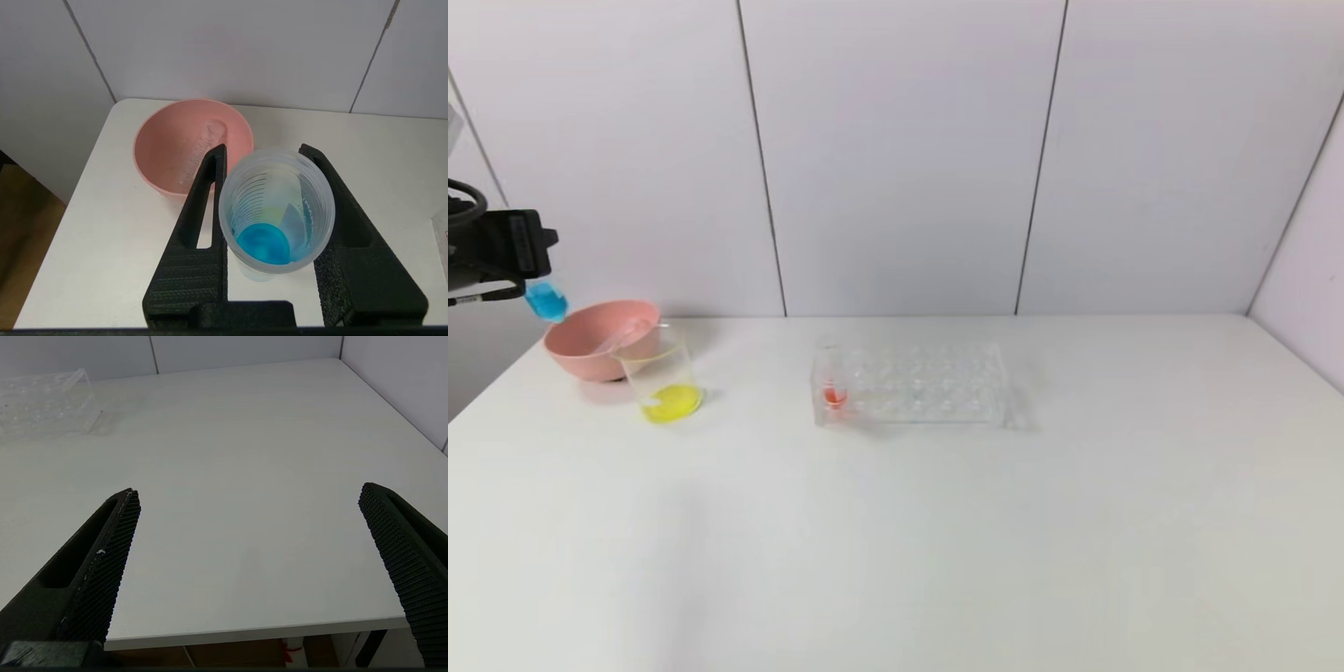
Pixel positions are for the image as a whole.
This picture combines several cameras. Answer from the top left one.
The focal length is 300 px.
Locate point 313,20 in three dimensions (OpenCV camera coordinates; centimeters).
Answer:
(11.0, -18.0, 35.9)

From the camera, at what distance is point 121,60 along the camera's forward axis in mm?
454

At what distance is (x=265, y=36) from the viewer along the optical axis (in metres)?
0.39

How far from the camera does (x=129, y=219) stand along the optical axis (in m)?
0.42

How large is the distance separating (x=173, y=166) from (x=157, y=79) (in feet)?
0.48

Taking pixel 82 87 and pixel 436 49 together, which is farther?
pixel 82 87

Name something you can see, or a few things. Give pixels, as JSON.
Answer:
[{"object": "blue-pigment test tube", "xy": [276, 212]}]

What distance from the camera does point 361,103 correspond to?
1.515ft

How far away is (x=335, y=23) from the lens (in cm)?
35.8

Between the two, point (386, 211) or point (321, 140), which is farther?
point (321, 140)

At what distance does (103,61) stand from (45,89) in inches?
5.90

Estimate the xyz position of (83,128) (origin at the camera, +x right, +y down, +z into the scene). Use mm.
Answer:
(-285, -81, 627)

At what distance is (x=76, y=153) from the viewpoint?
0.72 meters

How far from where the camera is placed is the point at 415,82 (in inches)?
16.32

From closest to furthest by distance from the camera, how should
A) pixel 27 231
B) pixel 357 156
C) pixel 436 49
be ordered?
pixel 436 49 → pixel 357 156 → pixel 27 231

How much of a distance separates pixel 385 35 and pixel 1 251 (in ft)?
4.41

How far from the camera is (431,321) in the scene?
1.073 feet

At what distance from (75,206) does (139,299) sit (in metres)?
0.17
